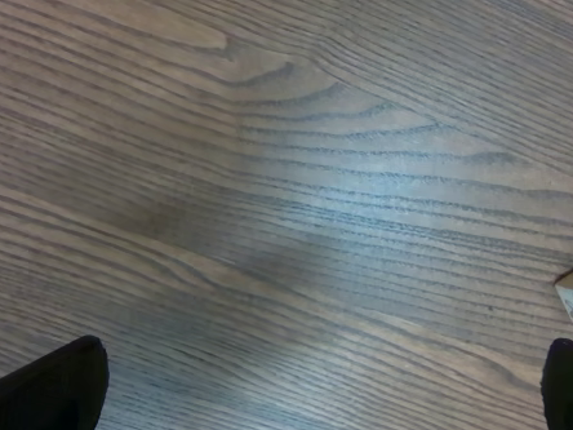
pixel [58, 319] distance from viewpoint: 240 mm
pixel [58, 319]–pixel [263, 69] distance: 181 mm
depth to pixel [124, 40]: 238 mm
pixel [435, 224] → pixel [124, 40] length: 207 mm
